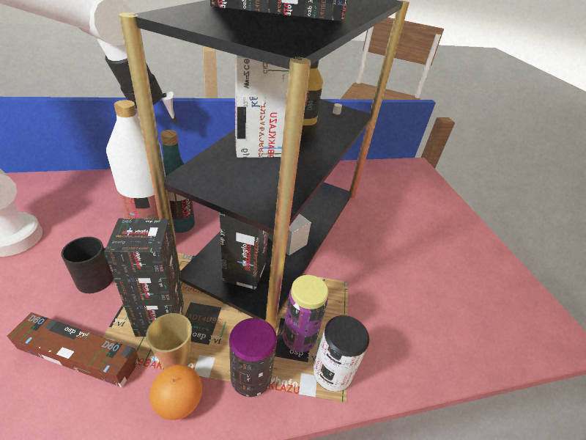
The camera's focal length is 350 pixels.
**Question:** Is it the case that the can seen at (252, 356) is closer to the camera than the box seen at (259, 108)? (yes/no)
**Answer:** Yes.

**Question:** Is it the case that the jar seen at (305, 312) is closer to the camera than the spot at pixel (284, 305)? (yes/no)
**Answer:** Yes.

**Question:** Is it the case that the spot at pixel (60, 347) is closer to the camera than the spot at pixel (253, 295)? (yes/no)
**Answer:** Yes.

